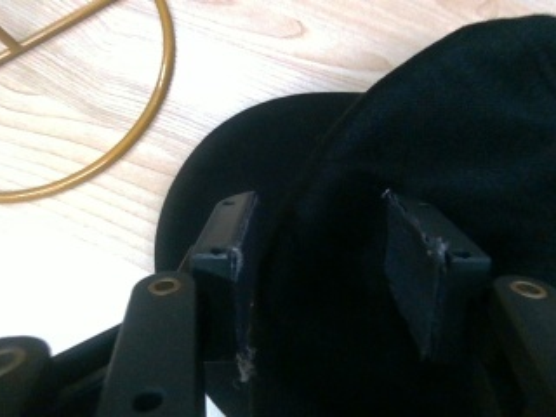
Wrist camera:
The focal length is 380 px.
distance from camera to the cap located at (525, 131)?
About 0.125 meters
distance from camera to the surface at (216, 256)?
About 0.075 meters
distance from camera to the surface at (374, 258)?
About 0.130 meters
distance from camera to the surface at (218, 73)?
About 0.201 meters
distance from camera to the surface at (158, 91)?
About 0.195 meters
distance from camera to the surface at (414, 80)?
About 0.114 meters
